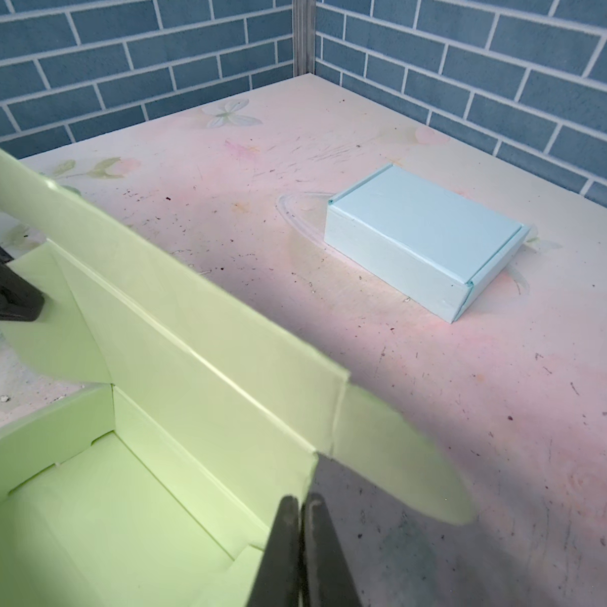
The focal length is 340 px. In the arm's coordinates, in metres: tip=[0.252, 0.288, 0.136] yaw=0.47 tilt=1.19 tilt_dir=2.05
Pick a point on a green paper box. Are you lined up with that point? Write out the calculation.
Green paper box: at (115, 502)
Going straight down, the gripper lands at: (296, 578)
Gap right in the image ≈ -0.110 m
Gap up in the image ≈ 0.036 m
Image right, in the arm's axes = (cos(yaw), sin(yaw)) = (cos(0.47), sin(0.47)) = (0.892, 0.453)
Image up, in the arm's axes = (-sin(yaw), cos(yaw)) = (-0.453, 0.892)
Move = gap right * image right + gap up * image up = -0.110 * (0.892, 0.453) + 0.036 * (-0.453, 0.892) = (-0.114, -0.018) m
Goal = tip + move = (0.252, 0.288) + (-0.114, -0.018) = (0.138, 0.270) m
Length of the move = sqrt((-0.114)^2 + (-0.018)^2) = 0.115 m
Lined up (within 0.02 m)? 0.115 >= 0.02, so no
